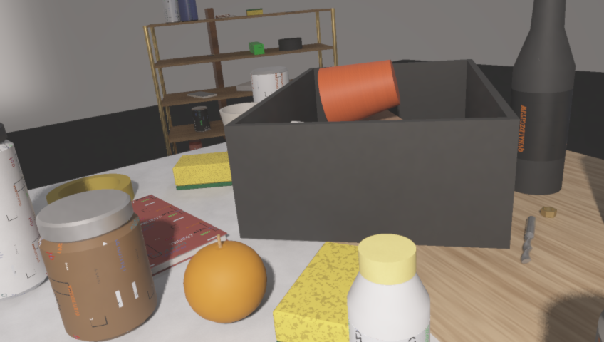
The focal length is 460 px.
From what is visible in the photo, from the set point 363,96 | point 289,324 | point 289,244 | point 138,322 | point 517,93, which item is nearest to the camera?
point 289,324

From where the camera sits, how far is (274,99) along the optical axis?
56.6cm

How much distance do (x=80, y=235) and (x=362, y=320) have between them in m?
0.200

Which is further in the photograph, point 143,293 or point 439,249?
point 439,249

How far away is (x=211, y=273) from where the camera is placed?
32.9 centimetres

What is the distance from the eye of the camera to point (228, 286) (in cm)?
32.6

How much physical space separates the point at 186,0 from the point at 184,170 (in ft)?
4.998

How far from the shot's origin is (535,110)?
0.487 meters

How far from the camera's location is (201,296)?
0.328 m

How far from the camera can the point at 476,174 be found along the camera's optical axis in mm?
399

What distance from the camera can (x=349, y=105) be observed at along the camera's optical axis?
1.999 feet

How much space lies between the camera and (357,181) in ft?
1.400

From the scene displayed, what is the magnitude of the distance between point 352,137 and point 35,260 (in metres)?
0.308

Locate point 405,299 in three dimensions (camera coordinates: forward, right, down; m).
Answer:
(0.233, 0.052, 0.065)

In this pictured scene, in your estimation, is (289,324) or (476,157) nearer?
(289,324)

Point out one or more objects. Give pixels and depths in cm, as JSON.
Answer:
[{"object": "bottle", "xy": [388, 293], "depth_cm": 23.3}, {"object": "cup", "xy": [357, 90], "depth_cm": 60.2}, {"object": "nut", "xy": [548, 211], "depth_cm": 46.2}]

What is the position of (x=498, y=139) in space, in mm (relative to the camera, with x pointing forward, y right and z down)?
(384, 164, -26)

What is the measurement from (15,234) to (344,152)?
0.297 meters
